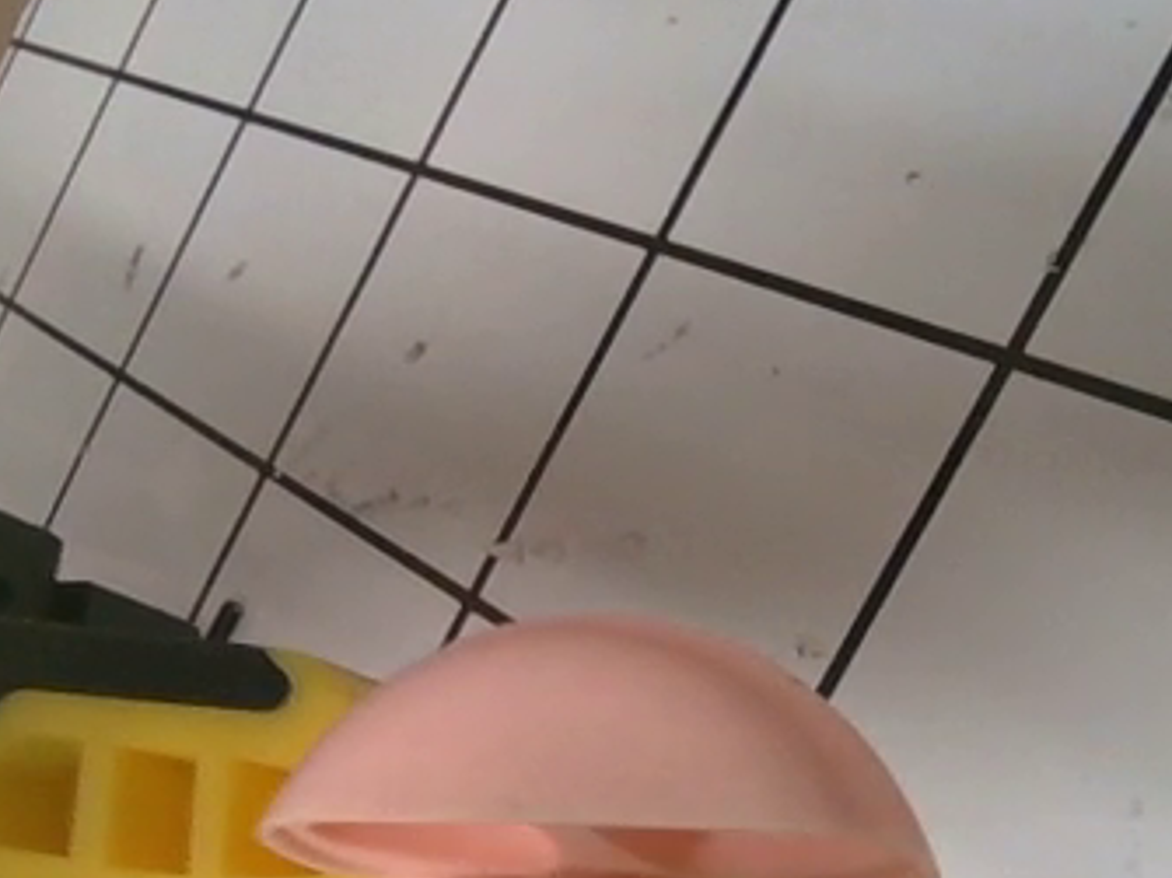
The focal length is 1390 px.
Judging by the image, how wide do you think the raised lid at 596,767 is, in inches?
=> 0.7 in
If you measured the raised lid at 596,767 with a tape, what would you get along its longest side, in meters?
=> 0.039 m
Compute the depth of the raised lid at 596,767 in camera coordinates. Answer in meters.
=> 0.090 m
